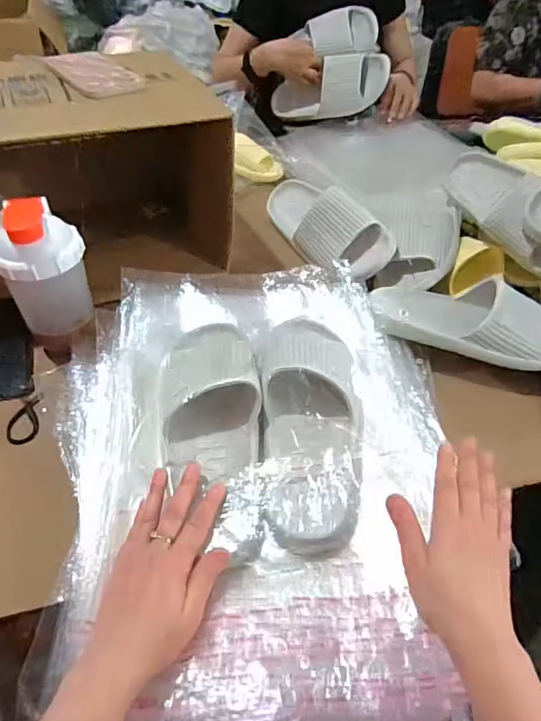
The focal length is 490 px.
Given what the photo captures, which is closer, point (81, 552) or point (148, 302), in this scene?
point (81, 552)

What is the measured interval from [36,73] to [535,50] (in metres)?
1.396

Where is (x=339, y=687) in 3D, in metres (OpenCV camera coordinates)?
(0.055, 0.259, 0.385)

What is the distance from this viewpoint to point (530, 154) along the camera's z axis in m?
0.872

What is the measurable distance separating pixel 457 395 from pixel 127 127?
0.595 metres

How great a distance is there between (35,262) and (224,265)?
0.954 ft

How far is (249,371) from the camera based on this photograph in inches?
19.32

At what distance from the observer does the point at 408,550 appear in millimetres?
398

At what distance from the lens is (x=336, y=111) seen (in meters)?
1.165

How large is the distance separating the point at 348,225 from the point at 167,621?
595mm

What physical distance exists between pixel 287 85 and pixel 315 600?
1.176m

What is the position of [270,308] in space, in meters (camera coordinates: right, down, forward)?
(0.000, -0.067, 0.621)

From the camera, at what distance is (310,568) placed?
0.440m

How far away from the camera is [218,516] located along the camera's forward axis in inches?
17.65

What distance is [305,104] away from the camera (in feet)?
3.911

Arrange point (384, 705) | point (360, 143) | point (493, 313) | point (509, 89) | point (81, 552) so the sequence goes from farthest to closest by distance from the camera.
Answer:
point (509, 89) > point (360, 143) > point (493, 313) > point (81, 552) > point (384, 705)

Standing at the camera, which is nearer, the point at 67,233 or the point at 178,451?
the point at 178,451

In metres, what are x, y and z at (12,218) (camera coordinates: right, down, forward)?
(-0.272, -0.149, 0.512)

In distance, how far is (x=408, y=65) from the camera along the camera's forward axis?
4.499 ft

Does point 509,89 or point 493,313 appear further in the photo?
point 509,89

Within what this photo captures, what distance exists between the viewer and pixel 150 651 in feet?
1.213

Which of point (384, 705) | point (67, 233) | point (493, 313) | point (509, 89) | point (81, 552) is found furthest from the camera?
point (509, 89)

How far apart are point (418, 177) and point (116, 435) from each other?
985 millimetres
